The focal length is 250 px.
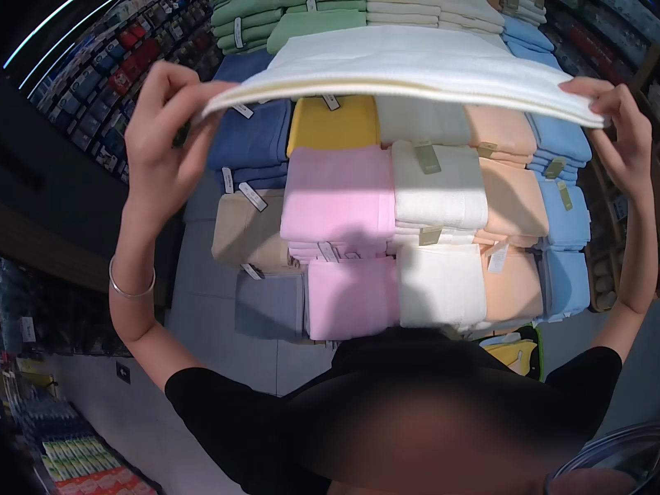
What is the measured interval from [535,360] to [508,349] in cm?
26.1

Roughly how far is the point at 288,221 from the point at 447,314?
1.145 feet

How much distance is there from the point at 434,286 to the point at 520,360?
2.914 ft

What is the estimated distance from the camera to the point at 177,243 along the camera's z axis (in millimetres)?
1836

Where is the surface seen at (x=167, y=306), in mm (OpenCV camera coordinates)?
(-1289, 459, 1663)

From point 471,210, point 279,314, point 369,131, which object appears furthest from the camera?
point 279,314

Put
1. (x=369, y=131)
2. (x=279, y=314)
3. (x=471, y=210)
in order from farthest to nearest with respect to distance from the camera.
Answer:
1. (x=279, y=314)
2. (x=369, y=131)
3. (x=471, y=210)

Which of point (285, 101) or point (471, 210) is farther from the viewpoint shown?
point (285, 101)

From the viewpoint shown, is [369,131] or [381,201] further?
[369,131]

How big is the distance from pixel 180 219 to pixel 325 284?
185.7 centimetres

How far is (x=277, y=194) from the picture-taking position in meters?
0.56

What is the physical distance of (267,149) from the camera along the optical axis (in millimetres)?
494

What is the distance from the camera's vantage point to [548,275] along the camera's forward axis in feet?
1.48

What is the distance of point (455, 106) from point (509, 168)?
195mm

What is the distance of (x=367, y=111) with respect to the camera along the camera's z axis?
50.5 cm

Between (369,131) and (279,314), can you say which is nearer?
(369,131)

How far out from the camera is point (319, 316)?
0.52 metres

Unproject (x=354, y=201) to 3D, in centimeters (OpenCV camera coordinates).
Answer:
(4.2, -8.0, 43.3)

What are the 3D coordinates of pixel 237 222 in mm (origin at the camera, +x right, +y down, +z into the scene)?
(-215, -59, 564)

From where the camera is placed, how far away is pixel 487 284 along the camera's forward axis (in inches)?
19.02

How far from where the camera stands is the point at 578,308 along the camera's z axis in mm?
410

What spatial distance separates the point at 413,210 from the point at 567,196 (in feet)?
1.56

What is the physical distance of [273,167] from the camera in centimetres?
53.6
